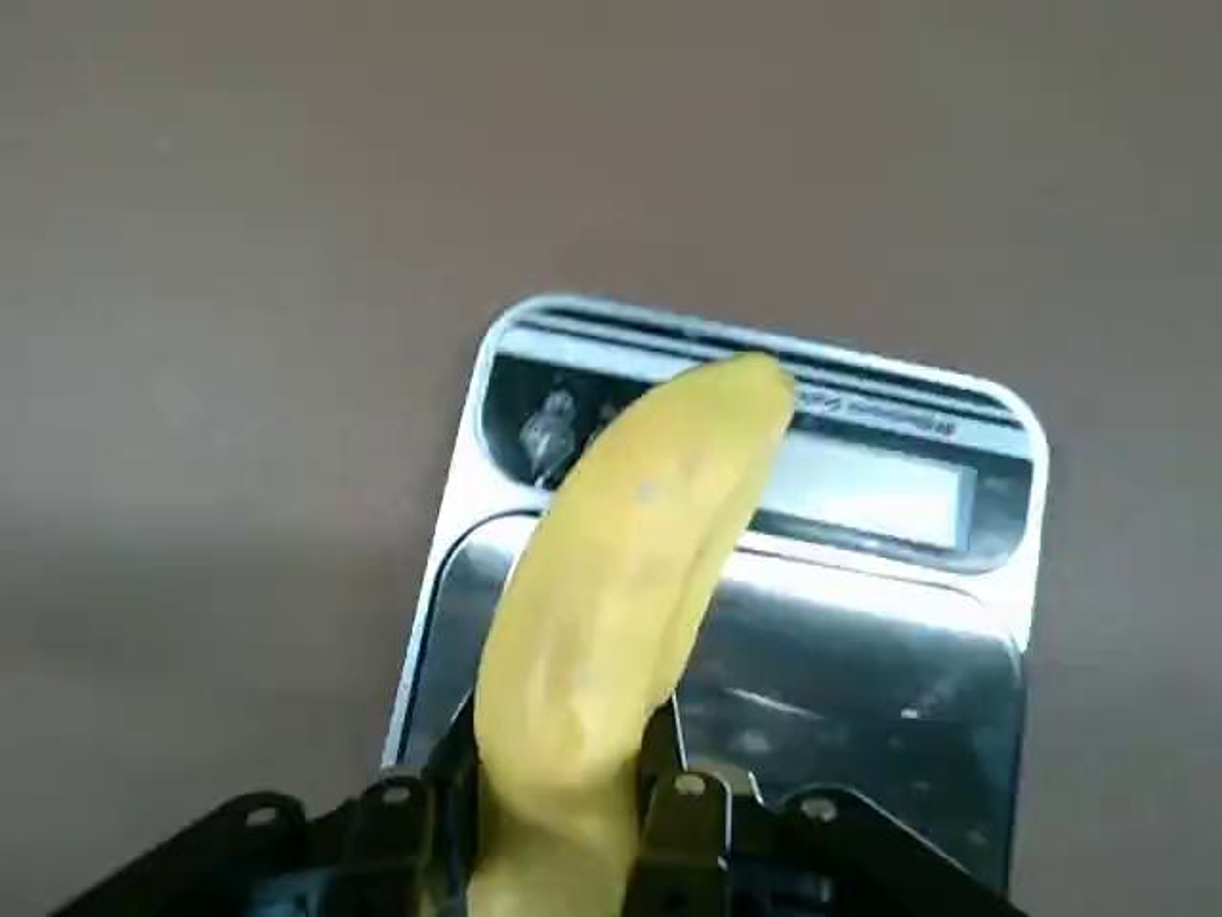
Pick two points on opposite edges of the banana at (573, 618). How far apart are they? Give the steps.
Actual size ≈ 3.8 cm
Edges: (502, 594), (686, 658)
Size in pixels = sqrt((686 - 502)^2 + (658 - 594)^2) = 195 px
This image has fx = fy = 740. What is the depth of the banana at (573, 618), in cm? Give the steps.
Distance from the camera = focal length * actual size / size in pixels = 740 * 3.8 / 195 = 14.4 cm
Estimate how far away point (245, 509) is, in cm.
21.4
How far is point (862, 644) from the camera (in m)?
0.188
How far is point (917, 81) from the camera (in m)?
0.237
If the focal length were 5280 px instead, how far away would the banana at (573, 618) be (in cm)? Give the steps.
Distance from the camera = focal length * actual size / size in pixels = 5280 * 3.8 / 195 = 102.9 cm
